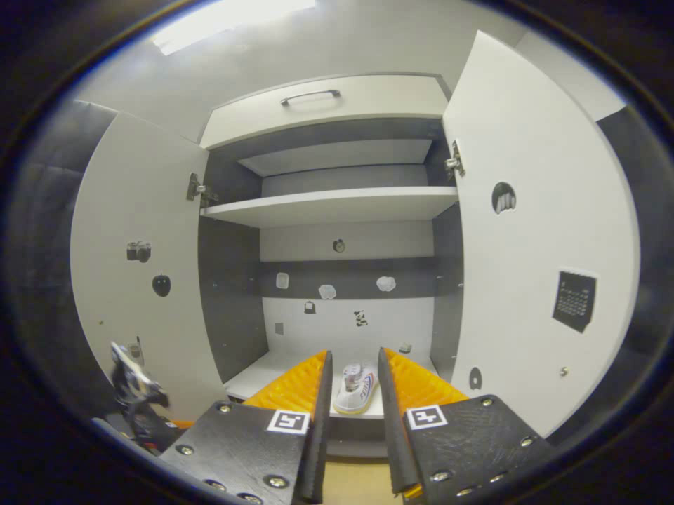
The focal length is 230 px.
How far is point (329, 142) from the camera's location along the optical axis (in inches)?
17.26

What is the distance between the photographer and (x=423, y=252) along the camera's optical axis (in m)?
0.60

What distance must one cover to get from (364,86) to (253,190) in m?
0.45

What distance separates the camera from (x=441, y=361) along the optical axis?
42.8cm

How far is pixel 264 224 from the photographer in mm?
618

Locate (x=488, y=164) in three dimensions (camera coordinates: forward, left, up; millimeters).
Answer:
(200, -171, 117)

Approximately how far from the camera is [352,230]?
0.65 metres

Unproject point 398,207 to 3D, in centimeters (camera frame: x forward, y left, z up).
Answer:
(42.9, -12.0, 10.0)

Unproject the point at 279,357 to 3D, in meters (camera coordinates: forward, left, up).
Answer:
(0.634, 0.185, -0.374)

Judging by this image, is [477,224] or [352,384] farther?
[352,384]

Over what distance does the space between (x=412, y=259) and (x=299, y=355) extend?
0.49 meters

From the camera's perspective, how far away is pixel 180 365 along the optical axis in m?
0.30

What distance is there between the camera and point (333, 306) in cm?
64.3

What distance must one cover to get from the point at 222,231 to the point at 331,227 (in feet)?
1.01

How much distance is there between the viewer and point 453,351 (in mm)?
353

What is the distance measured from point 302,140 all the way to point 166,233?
0.34m

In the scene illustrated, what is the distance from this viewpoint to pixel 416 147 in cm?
47.3

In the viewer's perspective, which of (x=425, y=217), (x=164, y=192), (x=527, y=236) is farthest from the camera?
(x=425, y=217)

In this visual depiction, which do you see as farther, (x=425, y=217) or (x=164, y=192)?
(x=425, y=217)

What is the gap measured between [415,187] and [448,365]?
15.60 inches

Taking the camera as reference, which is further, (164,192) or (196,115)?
(196,115)

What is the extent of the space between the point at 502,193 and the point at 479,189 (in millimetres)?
57

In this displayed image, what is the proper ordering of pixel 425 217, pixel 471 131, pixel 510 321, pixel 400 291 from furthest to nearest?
pixel 400 291 → pixel 425 217 → pixel 471 131 → pixel 510 321
